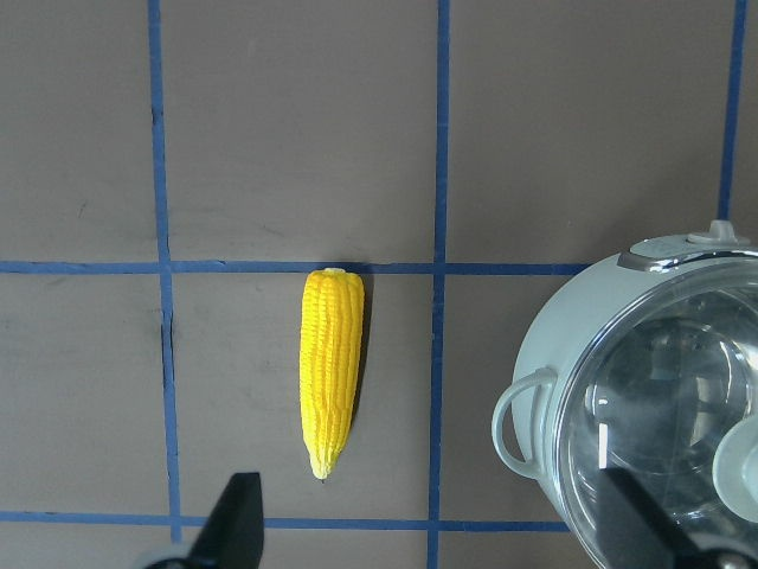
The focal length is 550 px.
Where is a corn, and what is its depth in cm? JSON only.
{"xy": [332, 366], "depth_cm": 44.2}
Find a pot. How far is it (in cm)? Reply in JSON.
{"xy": [557, 345], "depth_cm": 39.0}
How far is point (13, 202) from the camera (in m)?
0.47
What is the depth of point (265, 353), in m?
0.49
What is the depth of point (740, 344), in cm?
43.1
